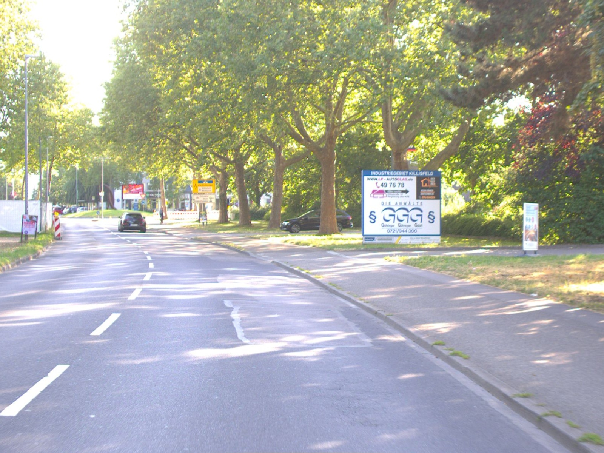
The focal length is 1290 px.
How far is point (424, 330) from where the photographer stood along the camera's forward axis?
16576 mm

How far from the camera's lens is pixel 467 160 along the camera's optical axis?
2597 inches

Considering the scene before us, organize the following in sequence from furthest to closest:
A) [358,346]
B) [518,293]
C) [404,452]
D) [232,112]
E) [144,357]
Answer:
[232,112], [518,293], [358,346], [144,357], [404,452]

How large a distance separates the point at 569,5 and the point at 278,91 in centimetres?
2836

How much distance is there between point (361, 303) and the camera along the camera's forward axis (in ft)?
75.3

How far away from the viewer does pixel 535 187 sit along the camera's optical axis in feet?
146

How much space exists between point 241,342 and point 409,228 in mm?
35183

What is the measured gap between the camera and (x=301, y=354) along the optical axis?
1404cm

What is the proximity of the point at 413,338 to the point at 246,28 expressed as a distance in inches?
1366

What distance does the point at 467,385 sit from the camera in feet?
38.6

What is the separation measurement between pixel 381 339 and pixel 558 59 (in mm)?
15007

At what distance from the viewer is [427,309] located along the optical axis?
20198mm

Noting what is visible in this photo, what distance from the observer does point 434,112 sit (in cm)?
4774

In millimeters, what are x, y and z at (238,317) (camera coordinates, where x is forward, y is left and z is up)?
(18488, 905, -1290)

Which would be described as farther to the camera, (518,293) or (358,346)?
(518,293)

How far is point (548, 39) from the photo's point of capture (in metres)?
24.8

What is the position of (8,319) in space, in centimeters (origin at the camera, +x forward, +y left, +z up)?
(1814, 413, -130)

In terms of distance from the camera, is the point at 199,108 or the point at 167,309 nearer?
the point at 167,309

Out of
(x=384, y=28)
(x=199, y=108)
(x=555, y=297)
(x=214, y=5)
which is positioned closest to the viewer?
(x=555, y=297)

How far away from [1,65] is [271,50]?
63.9 feet

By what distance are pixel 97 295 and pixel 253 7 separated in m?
26.3

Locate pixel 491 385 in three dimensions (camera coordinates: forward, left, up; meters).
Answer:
(11.66, -1.70, -1.42)

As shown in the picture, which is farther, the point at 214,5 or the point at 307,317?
the point at 214,5
